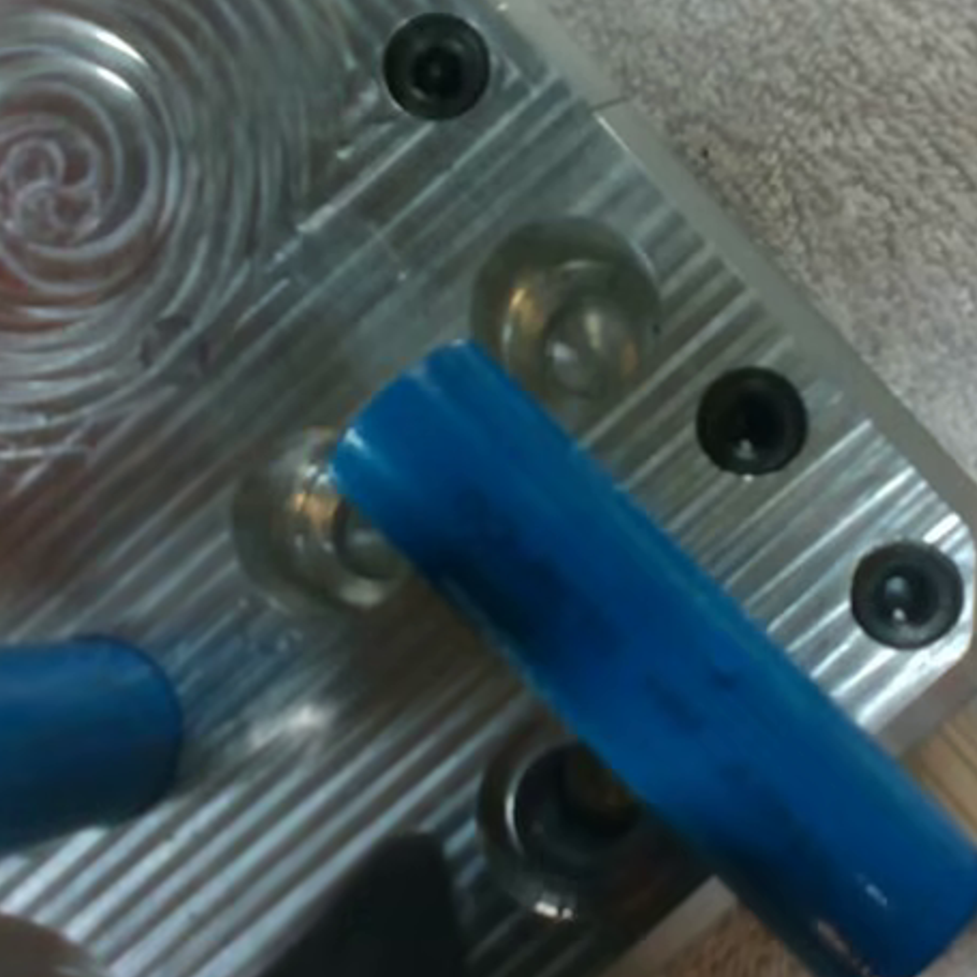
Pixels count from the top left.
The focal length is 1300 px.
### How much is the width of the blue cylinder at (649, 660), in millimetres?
About 17 millimetres.

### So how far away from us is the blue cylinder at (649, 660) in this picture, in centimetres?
10.8 centimetres, roughly.

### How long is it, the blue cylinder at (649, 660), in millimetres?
65 millimetres, roughly.

